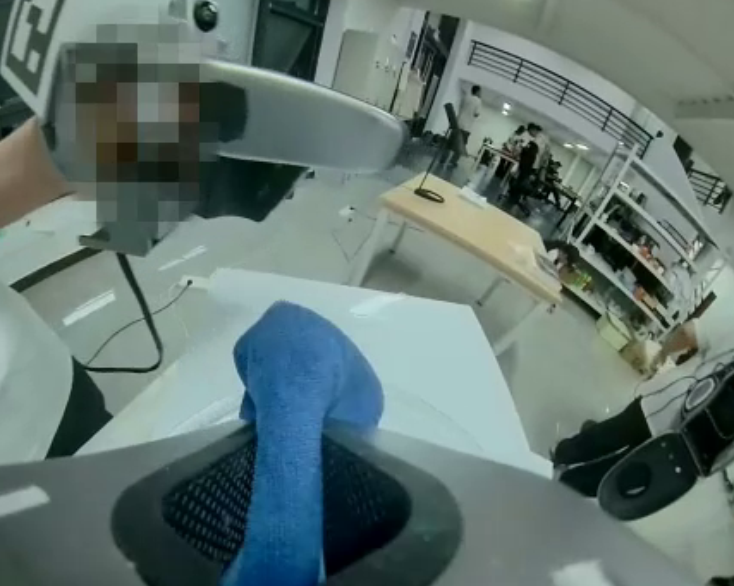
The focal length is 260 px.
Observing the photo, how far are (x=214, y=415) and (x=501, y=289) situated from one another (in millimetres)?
2745

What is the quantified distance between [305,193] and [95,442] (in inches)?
105.09

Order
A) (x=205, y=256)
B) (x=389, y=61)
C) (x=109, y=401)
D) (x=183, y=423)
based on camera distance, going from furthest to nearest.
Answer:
(x=389, y=61) > (x=205, y=256) > (x=109, y=401) > (x=183, y=423)

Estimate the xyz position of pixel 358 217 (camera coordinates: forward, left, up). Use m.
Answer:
(2.513, 0.068, 0.744)

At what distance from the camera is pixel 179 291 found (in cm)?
122.1

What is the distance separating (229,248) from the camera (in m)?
1.604

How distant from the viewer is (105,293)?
38.84 inches

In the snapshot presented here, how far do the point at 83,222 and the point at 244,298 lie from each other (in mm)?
1864

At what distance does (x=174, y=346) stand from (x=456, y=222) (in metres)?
1.536

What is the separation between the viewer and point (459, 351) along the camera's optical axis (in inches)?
10.45

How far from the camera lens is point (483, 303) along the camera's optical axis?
2.162 m

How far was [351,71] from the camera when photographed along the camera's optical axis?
217.8 centimetres

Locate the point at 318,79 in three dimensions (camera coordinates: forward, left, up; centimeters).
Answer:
(234.1, 39.9, 235.3)

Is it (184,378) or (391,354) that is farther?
(391,354)

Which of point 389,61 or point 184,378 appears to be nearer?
point 184,378

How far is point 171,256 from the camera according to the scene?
4.450ft

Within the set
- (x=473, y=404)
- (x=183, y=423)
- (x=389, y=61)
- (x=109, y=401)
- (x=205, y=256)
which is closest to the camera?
(x=183, y=423)

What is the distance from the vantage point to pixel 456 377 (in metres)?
0.239

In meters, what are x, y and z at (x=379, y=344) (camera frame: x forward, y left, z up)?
(0.233, -0.012, -0.046)

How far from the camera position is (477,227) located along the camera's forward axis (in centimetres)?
135.0

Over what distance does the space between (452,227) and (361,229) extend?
1.246 m

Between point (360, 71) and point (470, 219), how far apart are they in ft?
6.657
